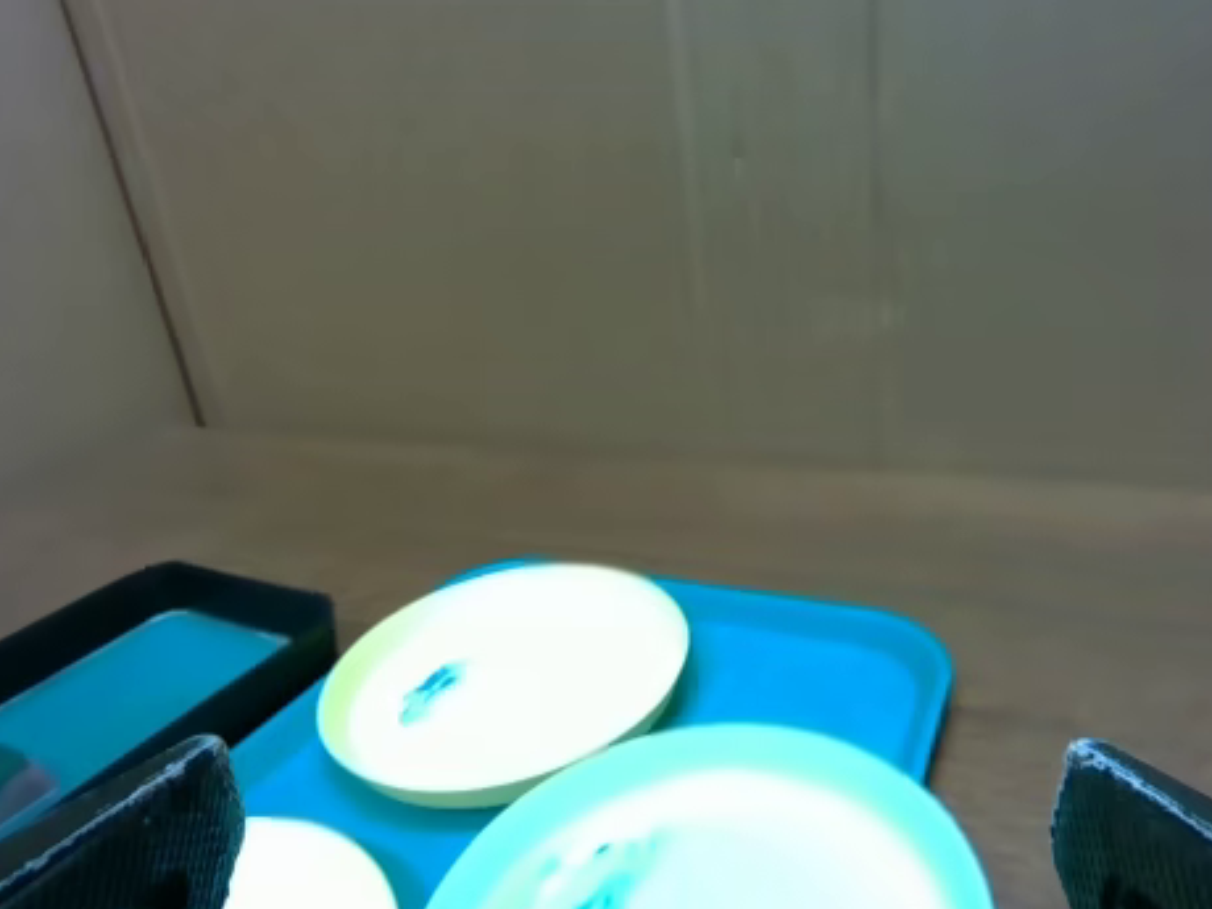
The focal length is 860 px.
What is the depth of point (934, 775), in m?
0.35
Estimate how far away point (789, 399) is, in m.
0.65
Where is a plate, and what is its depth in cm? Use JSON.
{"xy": [736, 833], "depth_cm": 32.2}
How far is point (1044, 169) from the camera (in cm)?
50.8
